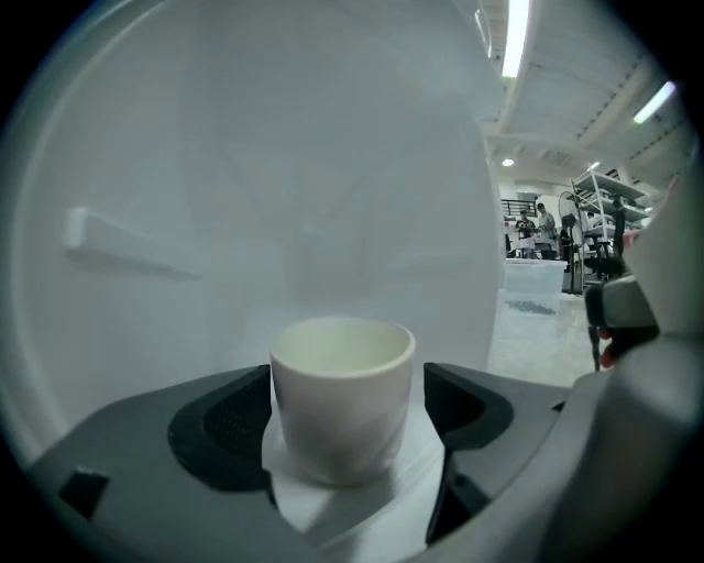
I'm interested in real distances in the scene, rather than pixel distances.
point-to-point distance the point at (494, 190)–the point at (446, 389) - 17.1 centimeters
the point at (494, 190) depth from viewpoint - 11.4 centimeters
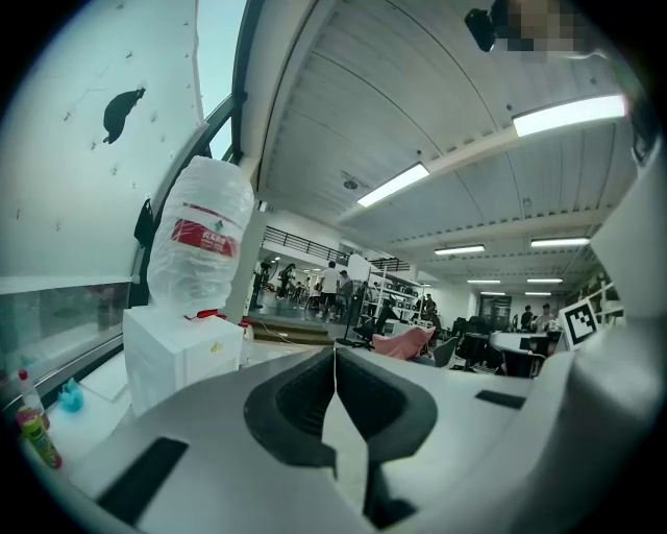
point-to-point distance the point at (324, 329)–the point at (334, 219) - 248.2 centimeters
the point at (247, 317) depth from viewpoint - 256.3 centimeters
